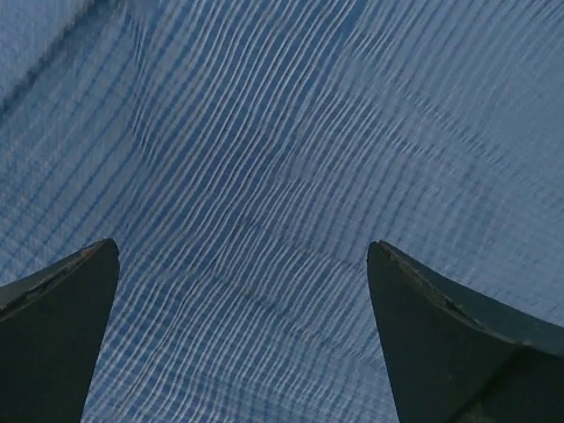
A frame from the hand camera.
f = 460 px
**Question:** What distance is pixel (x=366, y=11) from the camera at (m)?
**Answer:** About 0.272m.

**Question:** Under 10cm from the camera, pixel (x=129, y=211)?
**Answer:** No.

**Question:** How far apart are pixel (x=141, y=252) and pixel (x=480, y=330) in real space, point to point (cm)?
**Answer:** About 21.8cm.

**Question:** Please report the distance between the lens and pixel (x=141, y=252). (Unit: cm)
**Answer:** About 26.5cm.

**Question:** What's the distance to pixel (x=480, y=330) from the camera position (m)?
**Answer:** About 0.080m.

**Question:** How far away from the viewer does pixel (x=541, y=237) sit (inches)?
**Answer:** About 13.3in.

